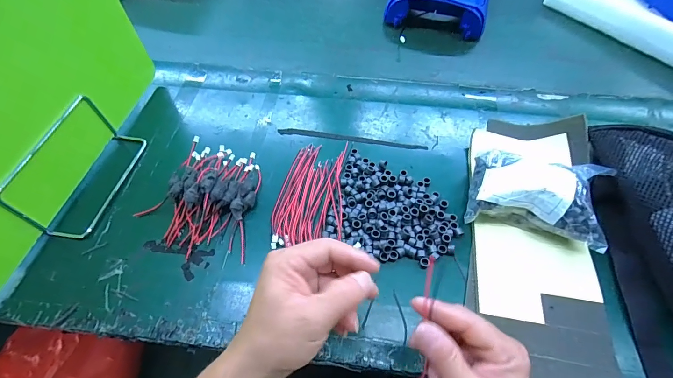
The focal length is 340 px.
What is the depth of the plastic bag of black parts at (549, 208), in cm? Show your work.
Endpoints: (464, 215), (608, 245)
Real size ≈ 16.3 cm
Size in pixels = √((608 − 464)² + (245 − 215)²) = 147 px
Depth = focal length × real size / size in pixels = 340 × 16.3 / 147 = 37.7 cm
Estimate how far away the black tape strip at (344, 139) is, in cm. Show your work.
Endpoints: (277, 130), (428, 147)
Real size ≈ 20.9 cm
Size in pixels = √((428 − 277)² + (147 − 130)²) = 152 px
Depth = focal length × real size / size in pixels = 340 × 20.9 / 152 = 46.7 cm
